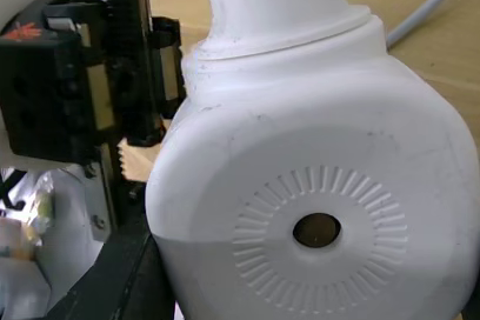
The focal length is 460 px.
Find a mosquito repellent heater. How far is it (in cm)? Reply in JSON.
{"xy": [315, 227], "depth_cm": 8.0}
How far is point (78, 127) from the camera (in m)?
0.134
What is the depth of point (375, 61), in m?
0.076
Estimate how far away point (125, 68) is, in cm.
14.9
